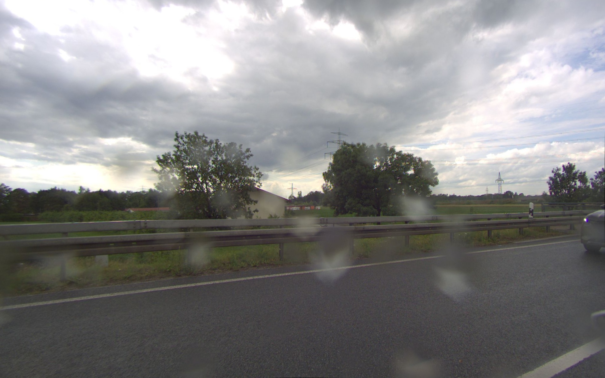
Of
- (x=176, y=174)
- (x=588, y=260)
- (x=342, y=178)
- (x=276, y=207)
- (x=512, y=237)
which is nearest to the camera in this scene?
(x=588, y=260)

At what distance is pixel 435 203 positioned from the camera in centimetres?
3418

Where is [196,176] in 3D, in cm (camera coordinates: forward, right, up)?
(2592, -907, 121)

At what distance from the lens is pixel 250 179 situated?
85.1 ft

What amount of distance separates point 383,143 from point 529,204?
83.7 feet

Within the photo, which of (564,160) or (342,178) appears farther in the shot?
(564,160)

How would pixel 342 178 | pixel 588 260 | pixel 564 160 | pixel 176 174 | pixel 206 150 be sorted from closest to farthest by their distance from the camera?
pixel 588 260 < pixel 176 174 < pixel 206 150 < pixel 342 178 < pixel 564 160

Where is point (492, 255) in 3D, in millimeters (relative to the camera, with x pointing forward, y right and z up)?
(7599, 4582, -1504)

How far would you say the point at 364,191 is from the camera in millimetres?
33171

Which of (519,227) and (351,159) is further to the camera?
(351,159)

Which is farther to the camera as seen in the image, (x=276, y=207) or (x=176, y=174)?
(x=276, y=207)

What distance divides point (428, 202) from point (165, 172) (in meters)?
26.5

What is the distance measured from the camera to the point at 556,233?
11.8 m

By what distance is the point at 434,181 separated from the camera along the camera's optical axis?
1367 inches

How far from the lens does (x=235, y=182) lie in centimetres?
2688

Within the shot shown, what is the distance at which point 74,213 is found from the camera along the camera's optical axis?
77.8 m

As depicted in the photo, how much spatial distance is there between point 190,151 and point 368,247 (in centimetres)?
2047

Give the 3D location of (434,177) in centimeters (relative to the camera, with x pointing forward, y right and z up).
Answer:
(3516, 1465, 147)

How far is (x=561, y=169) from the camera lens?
53002 mm

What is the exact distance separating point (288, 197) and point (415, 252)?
65.5 meters

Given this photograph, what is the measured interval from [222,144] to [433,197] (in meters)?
23.9

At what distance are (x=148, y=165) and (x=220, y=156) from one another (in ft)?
18.6

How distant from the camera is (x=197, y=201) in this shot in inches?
1013
